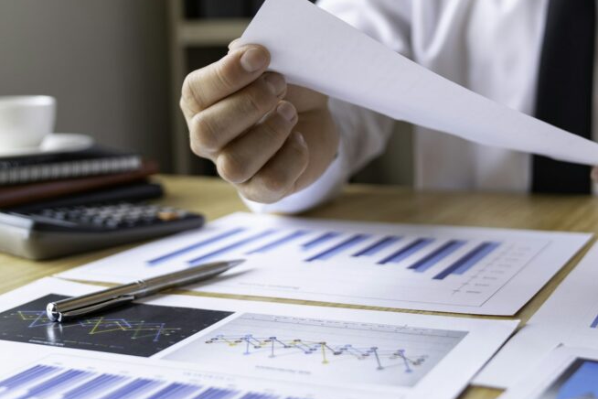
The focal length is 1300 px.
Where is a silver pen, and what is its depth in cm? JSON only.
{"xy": [134, 290], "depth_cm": 68.3}
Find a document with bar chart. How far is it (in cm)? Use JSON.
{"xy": [357, 262], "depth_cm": 75.5}
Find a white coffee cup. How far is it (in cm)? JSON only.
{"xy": [11, 121], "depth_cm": 92.1}
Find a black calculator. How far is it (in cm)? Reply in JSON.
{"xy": [73, 226], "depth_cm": 78.8}
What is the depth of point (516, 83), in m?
1.074
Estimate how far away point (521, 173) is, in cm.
106.5
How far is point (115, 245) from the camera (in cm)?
80.8
